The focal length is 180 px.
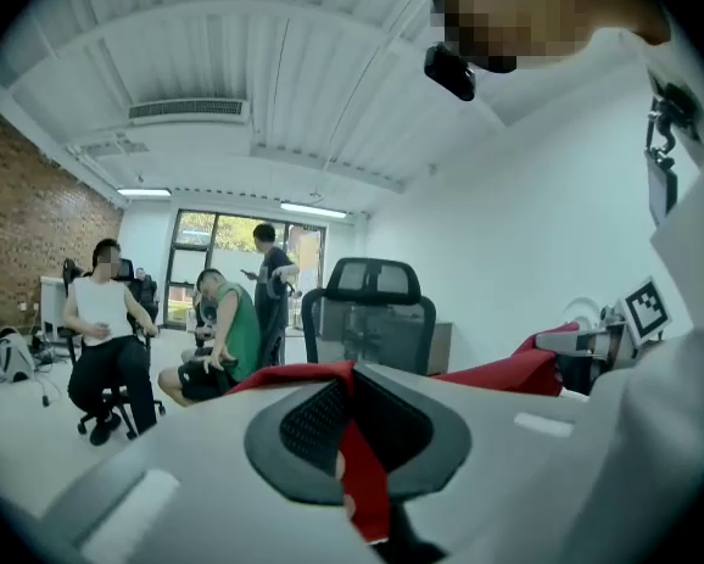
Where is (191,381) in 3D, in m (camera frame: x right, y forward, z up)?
(-0.769, 0.650, -0.494)

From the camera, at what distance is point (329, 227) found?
4.09 meters

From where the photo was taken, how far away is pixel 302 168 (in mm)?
2299

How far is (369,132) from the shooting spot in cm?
177.8

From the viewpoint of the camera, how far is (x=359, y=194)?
321.4 cm

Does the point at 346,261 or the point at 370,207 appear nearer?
the point at 346,261

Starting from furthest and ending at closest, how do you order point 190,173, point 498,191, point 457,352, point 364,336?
point 190,173, point 457,352, point 498,191, point 364,336

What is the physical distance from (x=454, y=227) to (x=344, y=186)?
78.22 inches

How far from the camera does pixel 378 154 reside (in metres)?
2.15

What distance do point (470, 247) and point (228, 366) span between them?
2.23 metres

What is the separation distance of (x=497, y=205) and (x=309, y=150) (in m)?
2.31

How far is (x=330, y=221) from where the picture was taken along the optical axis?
13.479ft

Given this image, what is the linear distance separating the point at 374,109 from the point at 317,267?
3.15 m

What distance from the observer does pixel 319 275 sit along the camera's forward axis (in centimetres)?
406.2

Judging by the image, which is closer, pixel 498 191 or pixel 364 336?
pixel 364 336

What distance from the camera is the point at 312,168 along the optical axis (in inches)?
88.16

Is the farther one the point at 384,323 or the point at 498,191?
the point at 498,191

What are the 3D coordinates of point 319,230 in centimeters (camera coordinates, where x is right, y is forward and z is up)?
(-73.8, 407.8, 118.1)

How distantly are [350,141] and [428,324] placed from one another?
2325 millimetres

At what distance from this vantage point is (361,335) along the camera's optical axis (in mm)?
630

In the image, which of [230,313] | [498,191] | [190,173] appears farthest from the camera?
[190,173]

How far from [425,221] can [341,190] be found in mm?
1627

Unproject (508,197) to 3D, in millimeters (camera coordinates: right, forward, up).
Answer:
(1456, 1316, 764)
